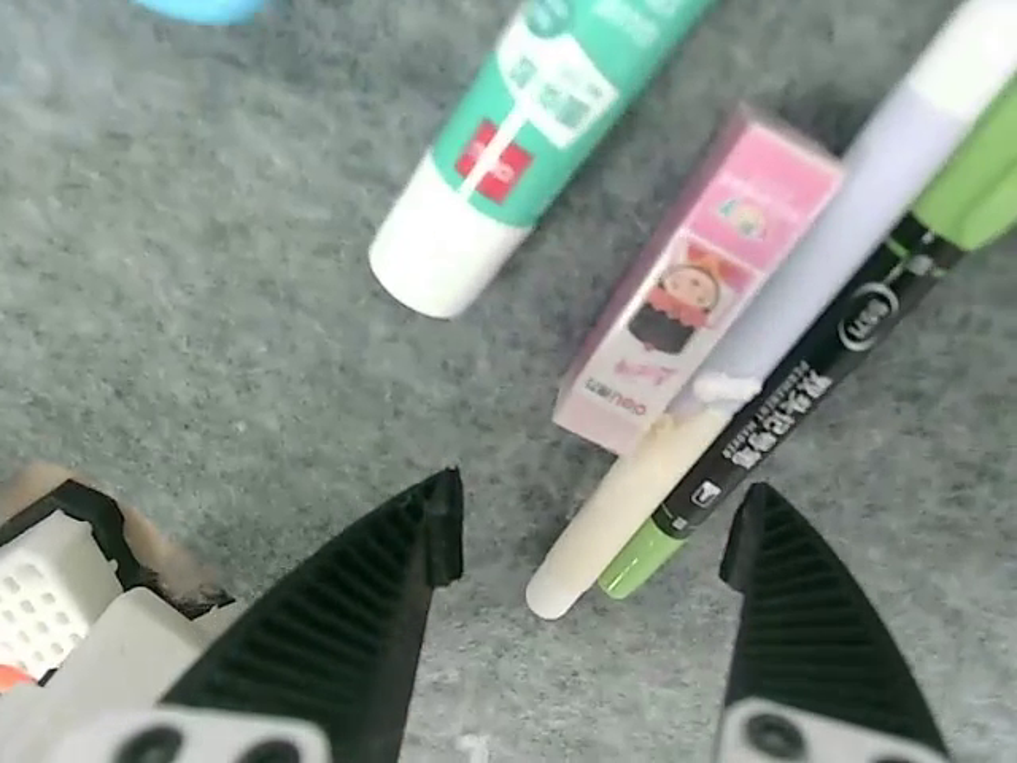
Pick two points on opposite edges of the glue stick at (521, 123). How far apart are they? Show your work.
Physical span: about 1.9 cm
Edge pixels: (472, 84), (576, 167)
Span in the image = sqrt((576 - 472)^2 + (167 - 84)^2) = 133 px
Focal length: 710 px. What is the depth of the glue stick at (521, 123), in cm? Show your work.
Distance from the camera = focal length * physical span / span in the image = 710 * 1.9 / 133 = 10.1 cm
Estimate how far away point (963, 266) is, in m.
0.120
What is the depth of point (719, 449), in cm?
14.0
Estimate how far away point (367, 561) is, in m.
0.105
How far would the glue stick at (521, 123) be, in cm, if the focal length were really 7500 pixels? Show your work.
Distance from the camera = focal length * physical span / span in the image = 7500 * 1.9 / 133 = 107.1 cm
